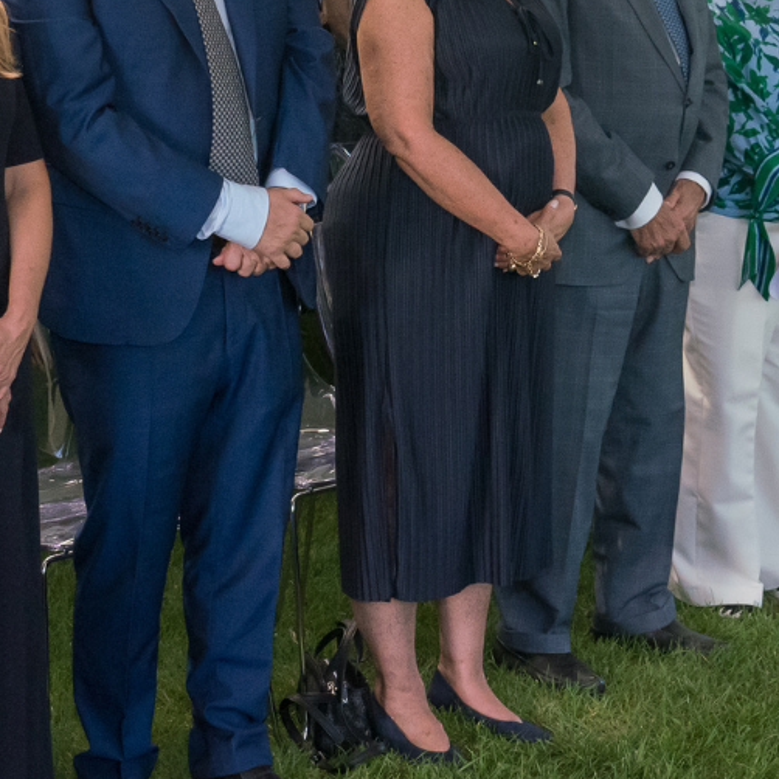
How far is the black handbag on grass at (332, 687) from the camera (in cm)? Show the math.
Edge pixels: (324, 634), (352, 768)
Actual size ≈ 24.3 cm
Size in the image = √((352 - 324)² + (768 - 634)²) = 137 px
Focal length ≈ 1880 px
Distance = focal length · actual size / size in the image = 1880 · 24.3 / 137 = 333.5 cm
